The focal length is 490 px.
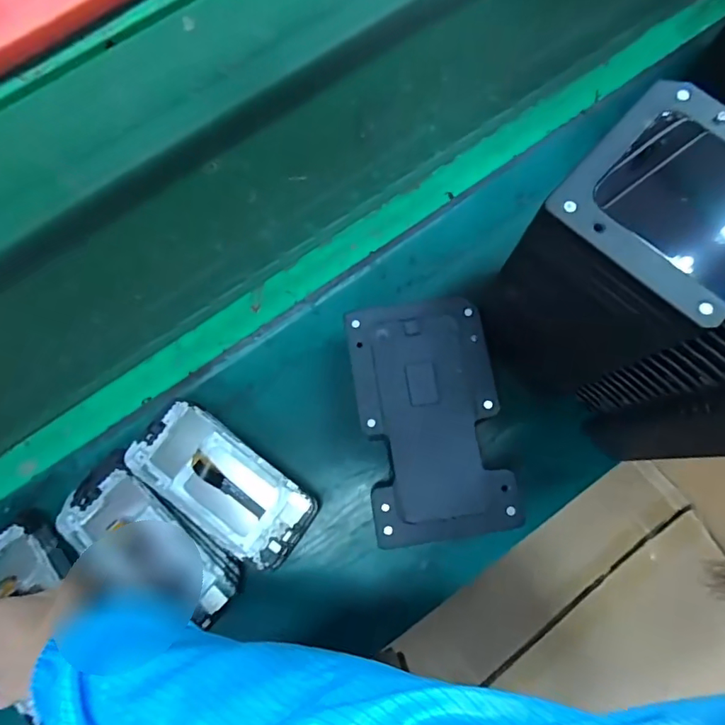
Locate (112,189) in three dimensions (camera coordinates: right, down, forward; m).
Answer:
(-0.271, -0.188, 0.530)

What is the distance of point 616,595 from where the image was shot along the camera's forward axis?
57.2 centimetres

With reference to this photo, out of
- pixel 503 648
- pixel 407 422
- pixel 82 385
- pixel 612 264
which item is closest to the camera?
pixel 612 264

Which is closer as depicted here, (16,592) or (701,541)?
(16,592)

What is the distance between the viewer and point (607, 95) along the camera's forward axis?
529 mm

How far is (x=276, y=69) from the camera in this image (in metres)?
0.57

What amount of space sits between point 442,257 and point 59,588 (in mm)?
444

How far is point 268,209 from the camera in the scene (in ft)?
1.73

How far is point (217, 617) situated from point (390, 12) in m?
0.67

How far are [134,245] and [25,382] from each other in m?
0.17

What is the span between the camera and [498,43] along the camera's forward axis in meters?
0.56

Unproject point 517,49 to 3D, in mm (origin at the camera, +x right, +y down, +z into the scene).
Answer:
(178, -359, 560)

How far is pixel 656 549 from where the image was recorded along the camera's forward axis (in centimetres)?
58.2

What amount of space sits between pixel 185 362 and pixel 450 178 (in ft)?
1.10

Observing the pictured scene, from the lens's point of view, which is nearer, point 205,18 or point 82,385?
point 82,385

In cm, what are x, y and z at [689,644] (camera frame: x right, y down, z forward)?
(35.7, 30.7, 53.3)

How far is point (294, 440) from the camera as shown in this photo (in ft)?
1.55

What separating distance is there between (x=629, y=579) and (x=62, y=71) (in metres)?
0.88

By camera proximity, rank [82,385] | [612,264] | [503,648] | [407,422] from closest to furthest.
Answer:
[612,264] → [407,422] → [82,385] → [503,648]

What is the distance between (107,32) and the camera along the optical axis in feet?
1.82

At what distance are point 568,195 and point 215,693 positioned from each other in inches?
12.83

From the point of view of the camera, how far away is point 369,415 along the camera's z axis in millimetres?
393

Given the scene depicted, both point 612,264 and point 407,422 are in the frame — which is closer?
point 612,264
